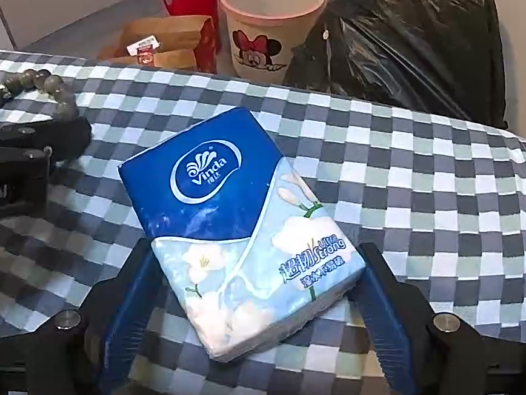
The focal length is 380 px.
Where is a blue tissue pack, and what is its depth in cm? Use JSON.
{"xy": [249, 250], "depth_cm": 10.3}
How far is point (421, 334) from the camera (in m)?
0.071
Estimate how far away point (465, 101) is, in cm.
50.8
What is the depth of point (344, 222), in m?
0.139
